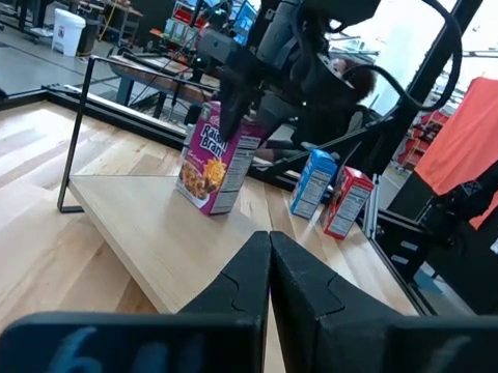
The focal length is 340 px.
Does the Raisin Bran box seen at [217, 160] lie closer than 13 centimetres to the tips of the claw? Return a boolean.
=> False
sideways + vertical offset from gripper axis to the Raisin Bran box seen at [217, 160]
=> Left 4.1 centimetres, then down 5.2 centimetres
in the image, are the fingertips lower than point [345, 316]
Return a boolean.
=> False
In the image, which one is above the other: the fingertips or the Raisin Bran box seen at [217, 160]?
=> The Raisin Bran box seen at [217, 160]
